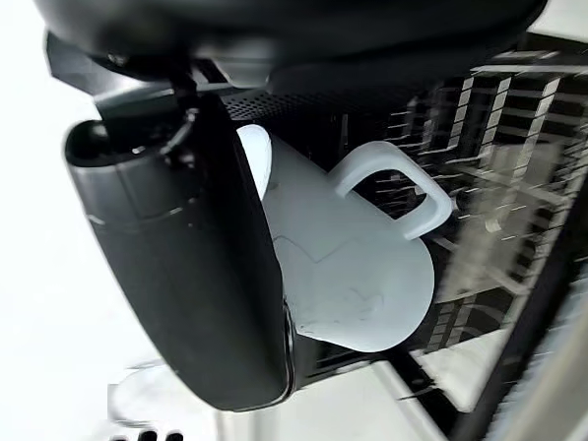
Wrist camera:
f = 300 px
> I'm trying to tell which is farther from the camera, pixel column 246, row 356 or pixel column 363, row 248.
pixel column 363, row 248
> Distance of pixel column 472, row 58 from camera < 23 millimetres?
no
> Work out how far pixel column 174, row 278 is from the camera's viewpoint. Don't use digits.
sixty-one millimetres
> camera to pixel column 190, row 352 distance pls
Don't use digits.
seventy-two millimetres
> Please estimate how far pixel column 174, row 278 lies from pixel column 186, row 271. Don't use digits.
three millimetres
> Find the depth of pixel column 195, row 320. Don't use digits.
sixty-seven millimetres
